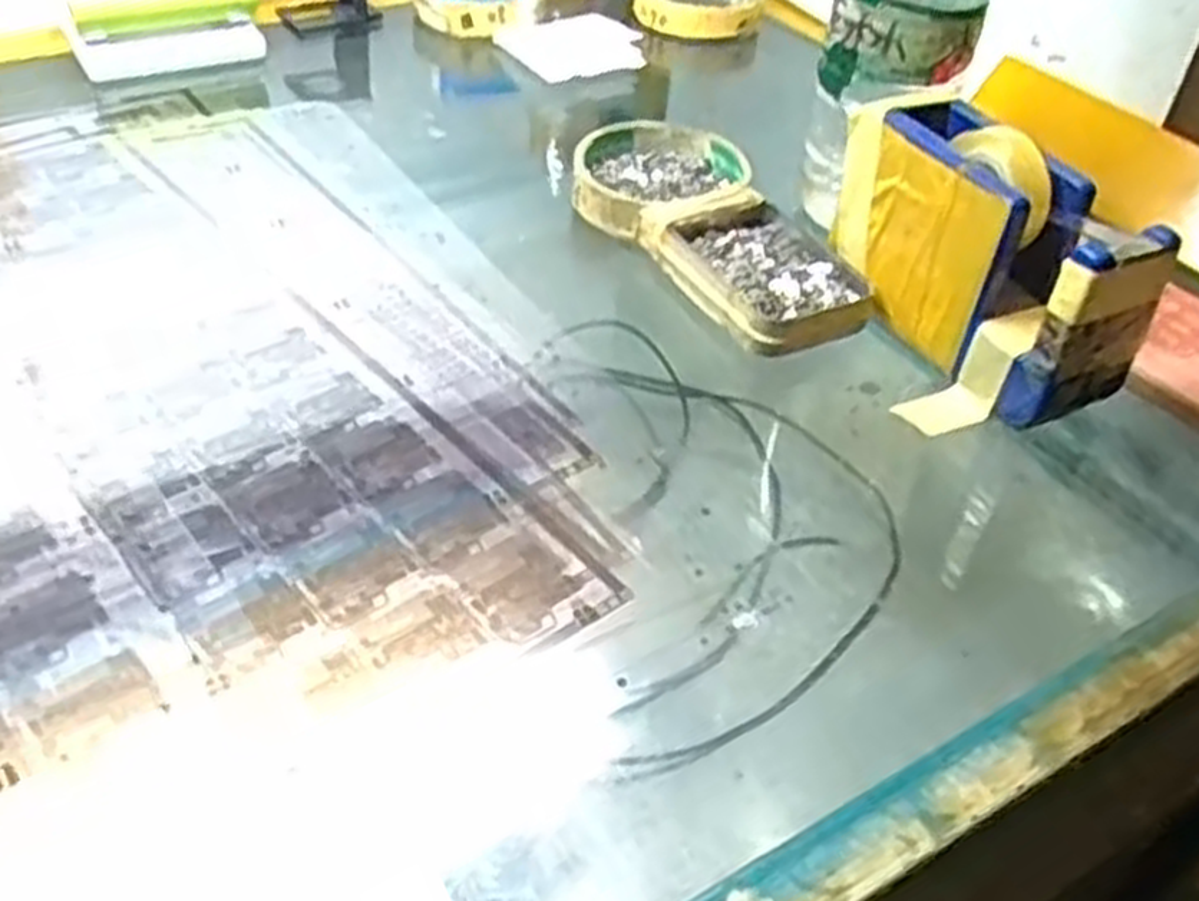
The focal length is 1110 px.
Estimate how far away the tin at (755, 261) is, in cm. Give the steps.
Endpoints: (670, 201), (841, 339)
Physical size: about 9.5 cm
Size in pixels = sqrt((841 - 670)^2 + (339 - 201)^2) = 220 px
Distance from the camera = focal length * physical size / size in pixels = 1110 * 9.5 / 220 = 47.9 cm
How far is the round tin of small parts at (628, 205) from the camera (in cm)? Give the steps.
Endpoints: (577, 212), (727, 139)
Physical size: about 8.1 cm
Size in pixels = sqrt((727 - 577)^2 + (212 - 139)^2) = 167 px
Distance from the camera = focal length * physical size / size in pixels = 1110 * 8.1 / 167 = 53.8 cm
